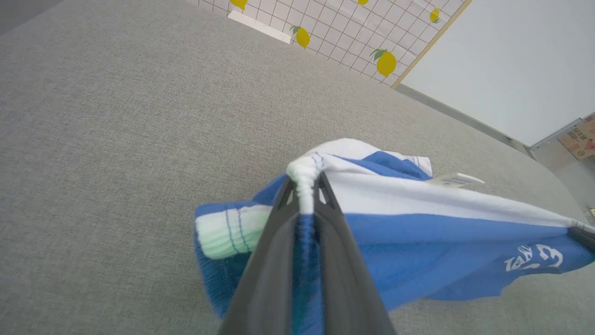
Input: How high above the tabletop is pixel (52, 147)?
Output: approx. 0.0 centimeters
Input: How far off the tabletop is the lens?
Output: approx. 18.2 centimeters
